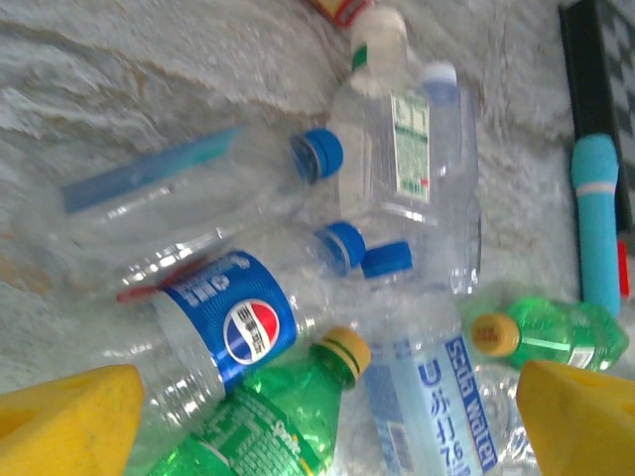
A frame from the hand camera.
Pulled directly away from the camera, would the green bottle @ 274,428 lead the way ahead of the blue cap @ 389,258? no
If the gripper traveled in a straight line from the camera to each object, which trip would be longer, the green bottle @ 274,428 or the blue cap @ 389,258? the blue cap
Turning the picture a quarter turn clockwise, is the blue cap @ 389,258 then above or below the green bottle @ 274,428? below
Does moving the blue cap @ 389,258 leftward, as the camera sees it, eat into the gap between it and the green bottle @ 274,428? yes
